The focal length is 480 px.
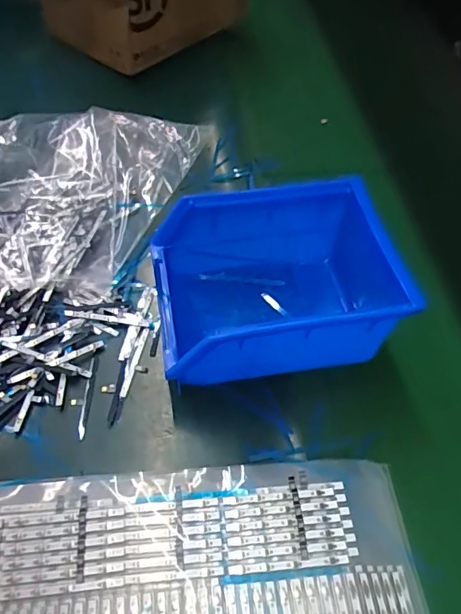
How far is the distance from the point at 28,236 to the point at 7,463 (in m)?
0.159

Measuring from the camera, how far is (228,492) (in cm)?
26.4

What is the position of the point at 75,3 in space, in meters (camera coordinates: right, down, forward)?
(-0.167, -0.326, 0.498)

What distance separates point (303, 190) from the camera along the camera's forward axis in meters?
0.310

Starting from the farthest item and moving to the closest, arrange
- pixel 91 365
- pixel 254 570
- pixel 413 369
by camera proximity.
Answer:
1. pixel 413 369
2. pixel 91 365
3. pixel 254 570

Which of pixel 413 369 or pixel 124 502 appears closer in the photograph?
pixel 124 502

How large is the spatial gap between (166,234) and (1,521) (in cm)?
19.1

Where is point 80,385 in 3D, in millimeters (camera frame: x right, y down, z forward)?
(-96, 50, 303)

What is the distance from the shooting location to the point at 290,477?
27.0 centimetres

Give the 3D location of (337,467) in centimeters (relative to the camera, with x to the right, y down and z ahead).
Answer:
(6.0, 9.0, 27.5)

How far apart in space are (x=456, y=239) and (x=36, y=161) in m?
0.439

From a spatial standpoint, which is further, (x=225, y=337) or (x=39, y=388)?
(x=39, y=388)

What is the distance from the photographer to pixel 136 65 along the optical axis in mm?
504

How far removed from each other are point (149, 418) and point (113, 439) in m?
0.024

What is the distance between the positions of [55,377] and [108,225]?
134mm

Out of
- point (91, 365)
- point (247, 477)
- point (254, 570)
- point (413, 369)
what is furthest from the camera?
point (413, 369)

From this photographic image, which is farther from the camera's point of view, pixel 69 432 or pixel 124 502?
pixel 69 432

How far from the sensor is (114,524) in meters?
0.250

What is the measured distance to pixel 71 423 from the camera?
0.942 ft

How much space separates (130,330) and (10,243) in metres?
0.111

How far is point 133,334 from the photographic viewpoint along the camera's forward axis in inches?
12.81

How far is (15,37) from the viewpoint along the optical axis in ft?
2.044

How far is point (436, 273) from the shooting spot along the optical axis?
543 mm
